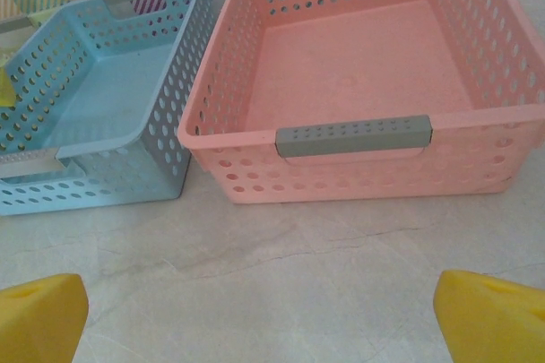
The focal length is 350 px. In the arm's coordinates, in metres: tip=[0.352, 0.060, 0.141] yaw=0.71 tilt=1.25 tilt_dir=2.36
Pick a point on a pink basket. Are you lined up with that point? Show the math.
Pink basket: at (408, 36)
Spot straight below the gripper: below the picture
Gap right in the picture ≈ 0.131 m
Gap up in the picture ≈ 0.299 m
Picture right, in the arm's axes = (cos(yaw), sin(yaw)) = (cos(0.71), sin(0.71)) = (0.758, 0.652)
Picture up, in the arm's axes = (-sin(yaw), cos(yaw)) = (-0.652, 0.758)
Move = gap right × picture right + gap up × picture up = 0.131 × (0.758, 0.652) + 0.299 × (-0.652, 0.758) = (-0.096, 0.312) m
Goal = tip + move = (0.352, 0.060) + (-0.096, 0.312) = (0.256, 0.372) m
Distance to move = √((-0.096)² + 0.312²) = 0.326 m
Lined up (within 0.02 m)? 0.326 ≥ 0.02, so no
